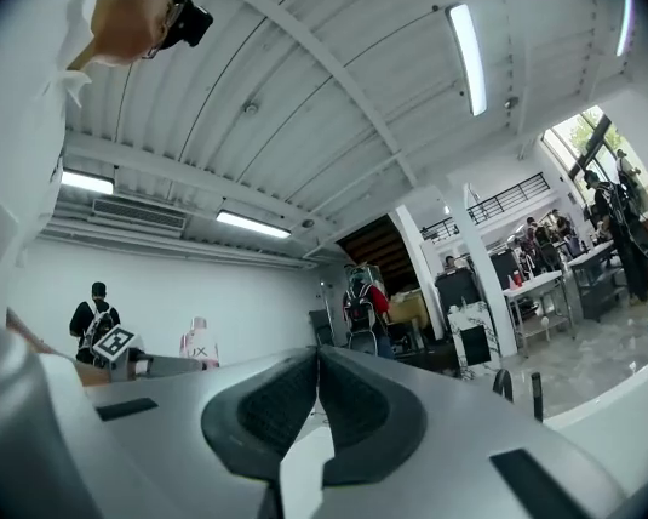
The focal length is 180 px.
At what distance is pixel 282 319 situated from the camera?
12.563 feet

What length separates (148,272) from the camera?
7.185 ft

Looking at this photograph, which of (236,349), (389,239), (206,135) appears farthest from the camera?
(389,239)

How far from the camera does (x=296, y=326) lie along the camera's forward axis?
157.64 inches

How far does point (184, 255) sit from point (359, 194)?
124.70 inches

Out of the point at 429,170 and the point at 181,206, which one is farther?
the point at 429,170

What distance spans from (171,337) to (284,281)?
8.498ft

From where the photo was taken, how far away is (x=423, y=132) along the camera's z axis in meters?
1.920

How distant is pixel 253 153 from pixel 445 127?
2.446 meters

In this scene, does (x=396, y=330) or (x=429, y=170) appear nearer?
(x=396, y=330)

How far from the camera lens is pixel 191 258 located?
2.789 meters

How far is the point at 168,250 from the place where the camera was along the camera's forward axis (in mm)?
2465

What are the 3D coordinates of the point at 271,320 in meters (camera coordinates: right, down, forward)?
(-1.074, 1.275, 3.613)

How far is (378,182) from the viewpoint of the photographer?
9.030 feet

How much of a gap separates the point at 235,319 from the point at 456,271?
149.15 inches

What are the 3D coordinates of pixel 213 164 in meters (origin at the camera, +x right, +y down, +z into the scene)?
(-1.253, -1.086, 1.745)

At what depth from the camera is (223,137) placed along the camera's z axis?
4.890ft

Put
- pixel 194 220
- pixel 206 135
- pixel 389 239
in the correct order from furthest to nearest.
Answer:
pixel 389 239
pixel 194 220
pixel 206 135

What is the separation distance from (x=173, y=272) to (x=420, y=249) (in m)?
4.755

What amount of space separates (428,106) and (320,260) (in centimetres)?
377.9

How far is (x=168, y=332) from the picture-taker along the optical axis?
2.136 m

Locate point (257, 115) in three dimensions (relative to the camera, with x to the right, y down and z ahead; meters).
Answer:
(-0.623, -1.361, 1.399)

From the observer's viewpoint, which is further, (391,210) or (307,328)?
(307,328)
